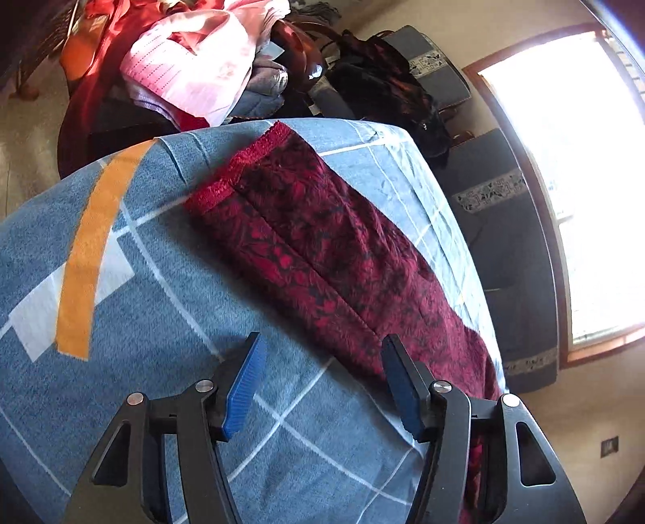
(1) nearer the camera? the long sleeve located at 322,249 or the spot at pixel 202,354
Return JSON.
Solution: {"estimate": "spot at pixel 202,354"}
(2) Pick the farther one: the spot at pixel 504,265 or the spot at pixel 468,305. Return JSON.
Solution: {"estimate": "spot at pixel 504,265"}
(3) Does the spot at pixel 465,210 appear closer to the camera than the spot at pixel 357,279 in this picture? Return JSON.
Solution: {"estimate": false}
